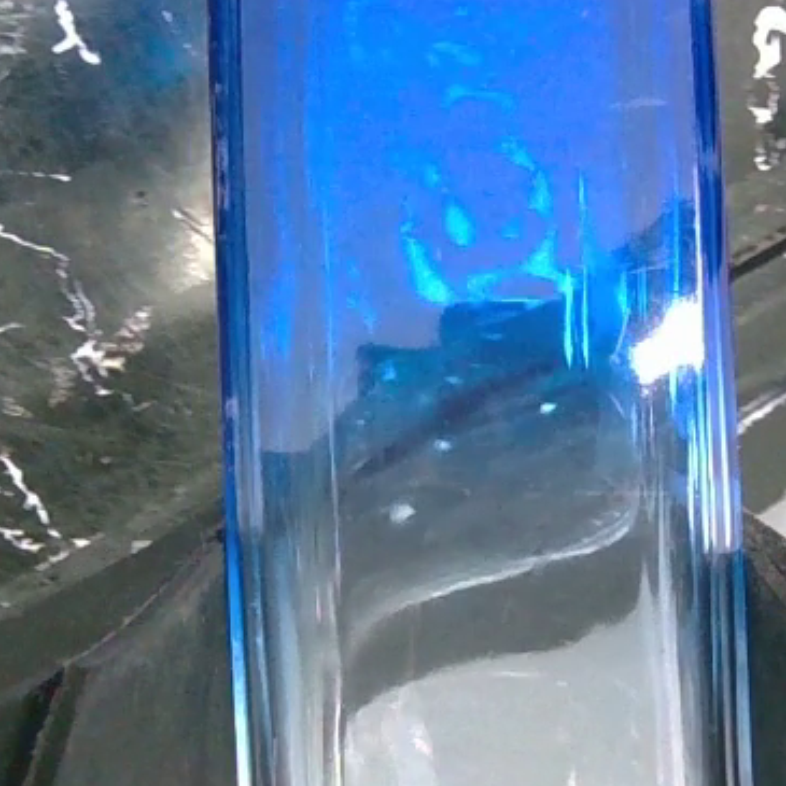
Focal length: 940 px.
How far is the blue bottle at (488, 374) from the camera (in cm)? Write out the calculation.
Actual size ≈ 5.6 cm
Endpoints: (227, 384), (728, 366)
Size in the image = √((728 − 227)² + (384 − 366)²) = 501 px
Depth = focal length × actual size / size in the image = 940 × 5.6 / 501 = 10.5 cm
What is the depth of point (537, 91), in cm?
10.4
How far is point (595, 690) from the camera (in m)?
0.10
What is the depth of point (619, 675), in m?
0.10
